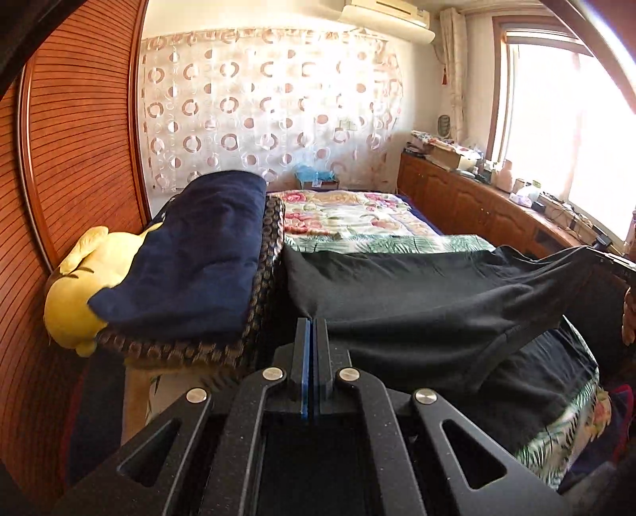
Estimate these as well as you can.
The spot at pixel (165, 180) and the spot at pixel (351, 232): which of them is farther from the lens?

the spot at pixel (165, 180)

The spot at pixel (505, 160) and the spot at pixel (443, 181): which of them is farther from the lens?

the spot at pixel (443, 181)

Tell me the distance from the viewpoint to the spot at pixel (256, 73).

roughly 137 centimeters

